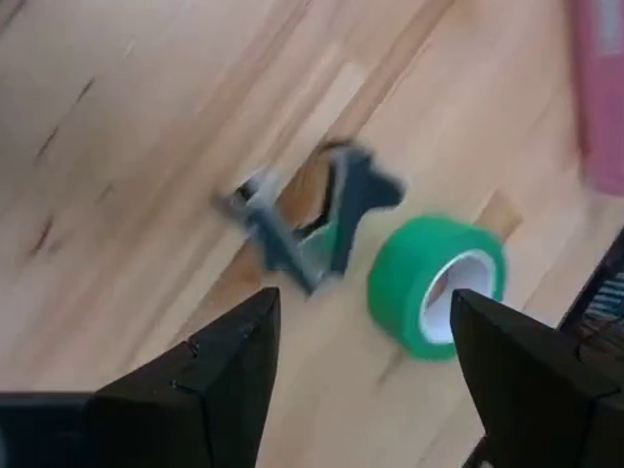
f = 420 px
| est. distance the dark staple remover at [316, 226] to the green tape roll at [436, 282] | 67 millimeters |
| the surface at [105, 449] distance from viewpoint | 36 millimeters |
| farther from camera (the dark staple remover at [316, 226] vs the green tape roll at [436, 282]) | The green tape roll |
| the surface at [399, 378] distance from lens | 215 millimeters |
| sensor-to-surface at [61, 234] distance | 119 millimeters |
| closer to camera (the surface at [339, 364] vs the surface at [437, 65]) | The surface at [437, 65] |
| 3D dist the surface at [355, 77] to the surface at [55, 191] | 101 millimeters |
